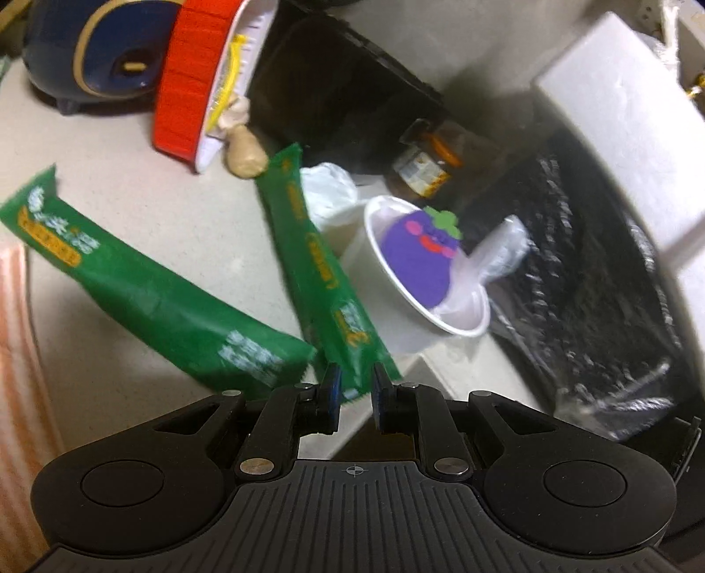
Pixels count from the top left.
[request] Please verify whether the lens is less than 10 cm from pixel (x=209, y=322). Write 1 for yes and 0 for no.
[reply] 0
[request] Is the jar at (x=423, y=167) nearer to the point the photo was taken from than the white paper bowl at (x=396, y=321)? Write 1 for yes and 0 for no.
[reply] 0
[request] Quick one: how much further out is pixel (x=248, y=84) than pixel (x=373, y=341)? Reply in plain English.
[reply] The distance from the camera to pixel (x=248, y=84) exceeds that to pixel (x=373, y=341) by 7 cm.
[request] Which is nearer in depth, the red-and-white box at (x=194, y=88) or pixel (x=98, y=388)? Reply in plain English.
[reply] The nearer to the camera, of the red-and-white box at (x=194, y=88) and pixel (x=98, y=388), is pixel (x=98, y=388).
